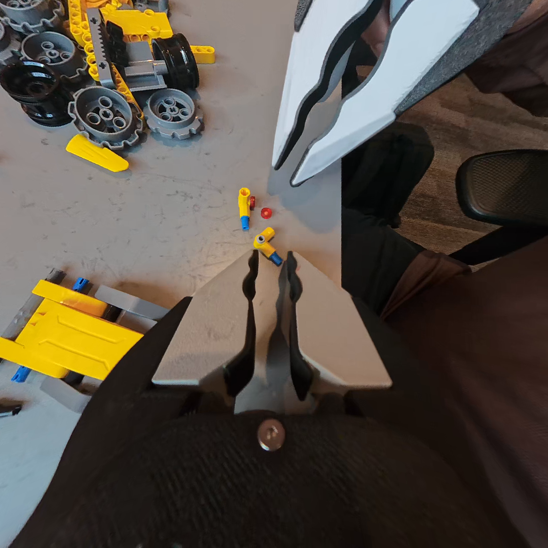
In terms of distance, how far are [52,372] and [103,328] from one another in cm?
3.3

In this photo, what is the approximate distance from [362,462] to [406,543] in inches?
0.44

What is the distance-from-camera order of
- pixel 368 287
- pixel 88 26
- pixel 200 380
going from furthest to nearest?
pixel 368 287 → pixel 88 26 → pixel 200 380

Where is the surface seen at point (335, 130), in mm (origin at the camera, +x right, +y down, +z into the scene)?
(33, -78, 125)

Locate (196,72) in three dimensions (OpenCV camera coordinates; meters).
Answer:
(-0.056, -0.146, 0.167)

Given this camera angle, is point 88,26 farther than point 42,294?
Yes

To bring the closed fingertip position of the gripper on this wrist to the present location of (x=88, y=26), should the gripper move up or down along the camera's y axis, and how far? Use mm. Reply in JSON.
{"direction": "up", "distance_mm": 158}

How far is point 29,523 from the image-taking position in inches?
1.66

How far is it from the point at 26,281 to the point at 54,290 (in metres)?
0.02

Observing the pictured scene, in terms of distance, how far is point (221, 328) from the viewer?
80 millimetres

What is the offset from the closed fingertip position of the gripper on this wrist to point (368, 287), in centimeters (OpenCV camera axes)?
(10.8, 3.0, 11.2)

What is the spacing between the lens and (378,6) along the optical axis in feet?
0.35

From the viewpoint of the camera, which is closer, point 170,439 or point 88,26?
point 170,439

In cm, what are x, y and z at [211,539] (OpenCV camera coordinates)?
(-1.0, 4.3, 3.7)

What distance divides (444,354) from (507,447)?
5.7 centimetres

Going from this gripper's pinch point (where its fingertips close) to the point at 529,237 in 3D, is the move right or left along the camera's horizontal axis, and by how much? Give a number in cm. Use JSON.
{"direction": "right", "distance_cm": 32.4}

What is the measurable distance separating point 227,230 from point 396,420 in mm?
138

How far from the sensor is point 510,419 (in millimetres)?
126

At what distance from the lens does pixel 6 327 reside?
11.7 centimetres

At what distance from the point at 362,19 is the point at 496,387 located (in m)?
0.21

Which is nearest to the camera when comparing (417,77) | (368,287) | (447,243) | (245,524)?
(245,524)

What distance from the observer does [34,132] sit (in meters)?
0.15

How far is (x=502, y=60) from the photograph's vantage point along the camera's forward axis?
0.585 ft

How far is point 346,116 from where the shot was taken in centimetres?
12.0

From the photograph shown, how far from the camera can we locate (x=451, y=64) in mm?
99

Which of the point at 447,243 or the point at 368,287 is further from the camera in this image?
the point at 447,243

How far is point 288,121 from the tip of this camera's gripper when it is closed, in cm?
7.6
